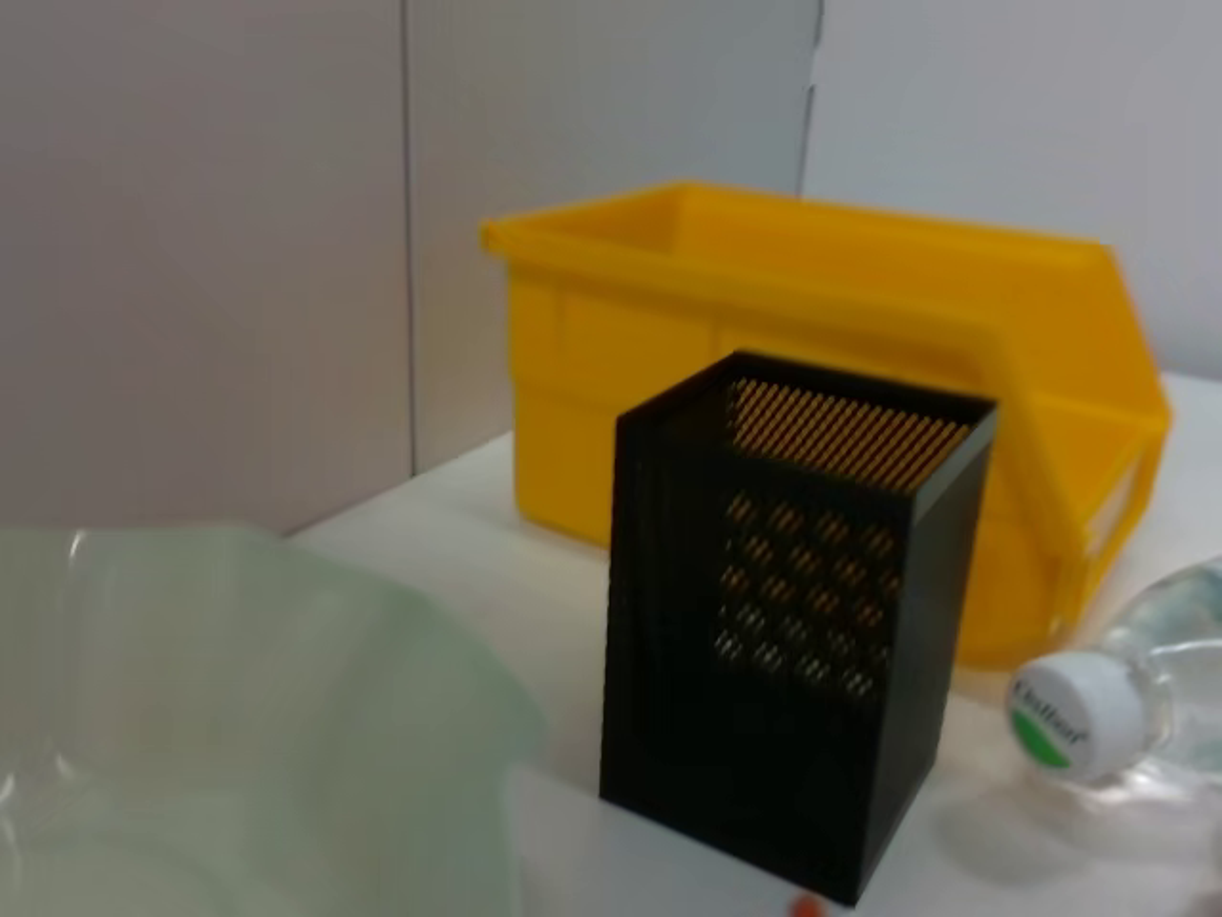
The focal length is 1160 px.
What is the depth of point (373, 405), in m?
0.46
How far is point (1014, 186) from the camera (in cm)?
72.6
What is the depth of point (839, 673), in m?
0.26
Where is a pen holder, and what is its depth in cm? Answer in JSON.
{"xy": [795, 612], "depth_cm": 25.7}
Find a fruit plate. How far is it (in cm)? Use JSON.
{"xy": [230, 725], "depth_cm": 30.0}
